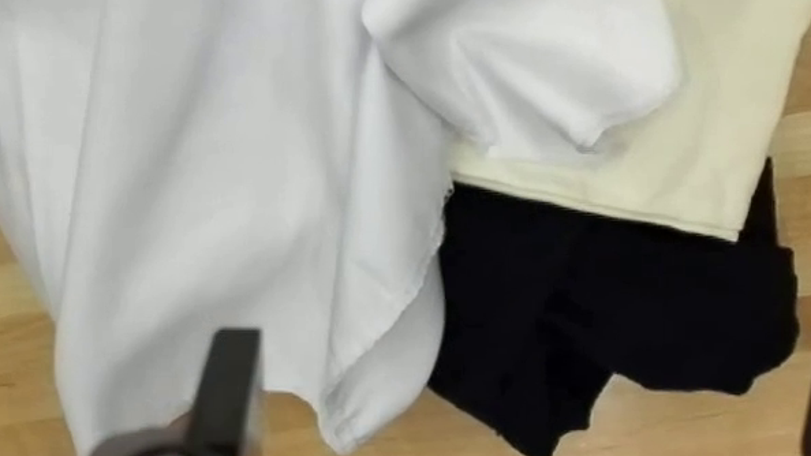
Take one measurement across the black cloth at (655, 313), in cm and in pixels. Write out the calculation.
Actual size ~ 13.3 cm
Endpoints: (445, 327), (794, 304)
Size in pixels = sqrt((794 - 445)**2 + (327 - 304)**2) = 350 px
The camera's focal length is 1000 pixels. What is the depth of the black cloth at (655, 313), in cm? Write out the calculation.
Depth = focal length * actual size / size in pixels = 1000 * 13.3 / 350 = 38.0 cm
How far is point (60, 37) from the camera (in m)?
0.341
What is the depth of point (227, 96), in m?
0.334
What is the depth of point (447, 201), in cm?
36.2
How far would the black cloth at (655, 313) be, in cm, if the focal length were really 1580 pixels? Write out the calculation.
Depth = focal length * actual size / size in pixels = 1580 * 13.3 / 350 = 60.0 cm
